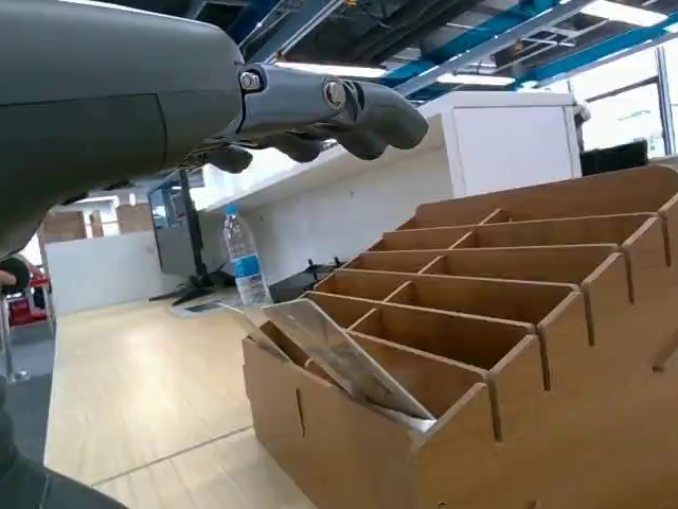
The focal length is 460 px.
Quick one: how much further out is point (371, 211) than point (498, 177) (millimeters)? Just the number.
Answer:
396
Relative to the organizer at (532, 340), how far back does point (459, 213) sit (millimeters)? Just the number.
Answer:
156
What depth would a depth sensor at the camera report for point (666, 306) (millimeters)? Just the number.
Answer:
177
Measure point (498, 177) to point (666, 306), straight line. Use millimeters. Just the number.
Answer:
321
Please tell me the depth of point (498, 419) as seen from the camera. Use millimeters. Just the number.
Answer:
141
